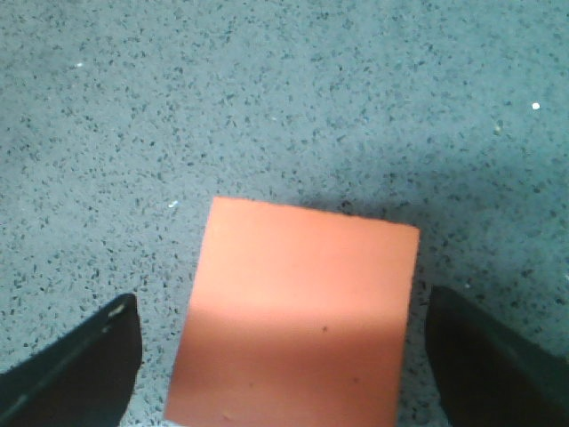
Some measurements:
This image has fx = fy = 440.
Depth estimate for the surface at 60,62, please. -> 231 mm.
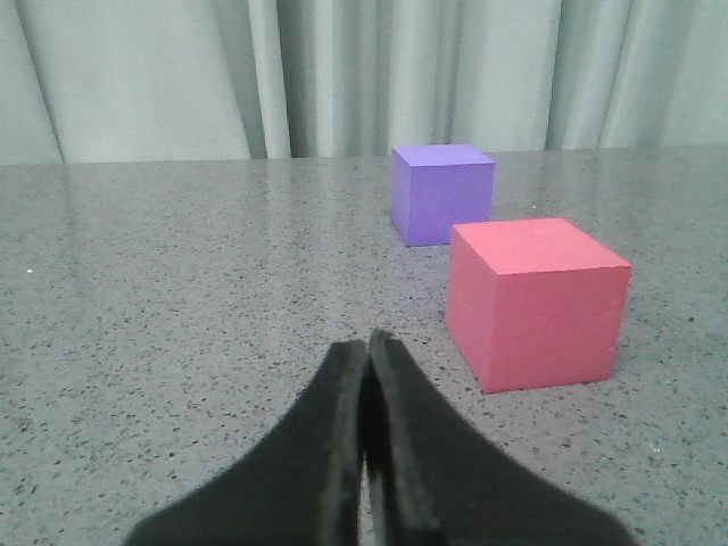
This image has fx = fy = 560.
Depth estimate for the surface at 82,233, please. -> 423 mm.
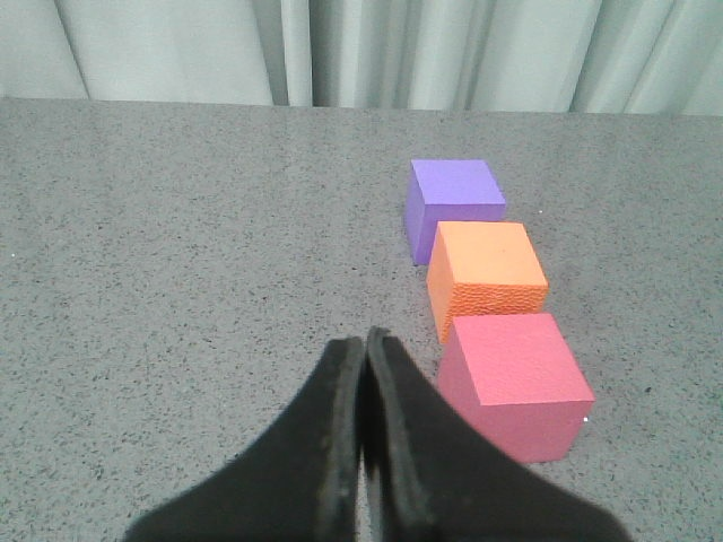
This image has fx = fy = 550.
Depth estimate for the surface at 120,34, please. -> 573 mm.
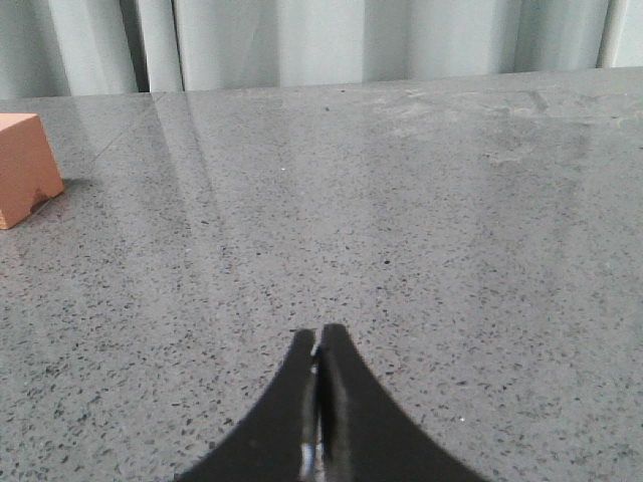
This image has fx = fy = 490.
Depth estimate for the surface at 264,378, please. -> 205 mm.
